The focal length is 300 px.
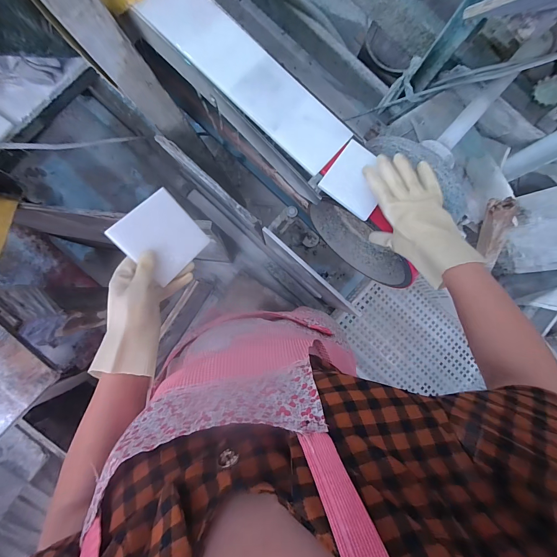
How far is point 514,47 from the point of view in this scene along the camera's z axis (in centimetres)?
74.3

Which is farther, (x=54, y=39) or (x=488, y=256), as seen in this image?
(x=488, y=256)

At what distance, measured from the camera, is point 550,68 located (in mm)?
720

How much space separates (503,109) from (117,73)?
0.924m

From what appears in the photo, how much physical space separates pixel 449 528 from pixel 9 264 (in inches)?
46.76

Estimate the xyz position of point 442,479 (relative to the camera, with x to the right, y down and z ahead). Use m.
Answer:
(0.103, 0.127, 0.187)

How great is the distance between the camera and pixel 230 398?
0.715ft

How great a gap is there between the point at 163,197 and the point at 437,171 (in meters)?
0.472

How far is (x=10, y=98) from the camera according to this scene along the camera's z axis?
1.771 feet

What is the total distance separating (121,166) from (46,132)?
0.342 metres

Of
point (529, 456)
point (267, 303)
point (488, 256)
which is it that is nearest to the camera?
point (529, 456)

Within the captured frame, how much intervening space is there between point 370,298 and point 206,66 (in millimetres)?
862

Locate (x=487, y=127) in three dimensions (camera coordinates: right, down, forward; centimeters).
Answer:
(61.2, -44.2, 86.9)

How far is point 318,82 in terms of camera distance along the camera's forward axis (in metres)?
1.349

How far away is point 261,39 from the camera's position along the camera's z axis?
1354 mm

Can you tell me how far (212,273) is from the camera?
1258mm

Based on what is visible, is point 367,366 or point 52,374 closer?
point 52,374

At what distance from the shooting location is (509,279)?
1.264 meters

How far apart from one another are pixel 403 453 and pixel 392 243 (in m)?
0.331

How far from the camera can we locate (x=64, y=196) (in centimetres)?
125.3

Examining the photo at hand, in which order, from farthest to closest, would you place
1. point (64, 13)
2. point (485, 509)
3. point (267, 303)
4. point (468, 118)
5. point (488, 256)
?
point (267, 303), point (488, 256), point (468, 118), point (64, 13), point (485, 509)

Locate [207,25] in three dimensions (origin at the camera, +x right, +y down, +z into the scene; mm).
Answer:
(-118, -424, 498)

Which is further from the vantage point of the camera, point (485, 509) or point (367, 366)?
point (367, 366)
